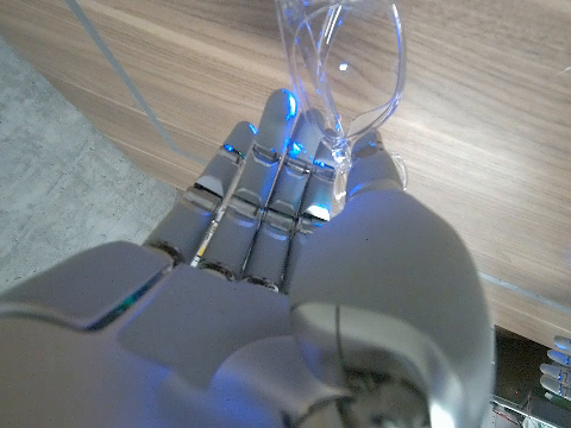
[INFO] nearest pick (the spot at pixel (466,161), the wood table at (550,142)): the wood table at (550,142)
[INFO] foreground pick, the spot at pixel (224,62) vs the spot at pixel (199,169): the spot at pixel (224,62)
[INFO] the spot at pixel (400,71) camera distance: 0.19 metres
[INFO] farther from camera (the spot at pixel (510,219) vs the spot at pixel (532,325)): the spot at pixel (532,325)
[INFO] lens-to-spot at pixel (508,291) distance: 0.43 metres
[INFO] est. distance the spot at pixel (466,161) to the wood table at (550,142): 0.06 metres
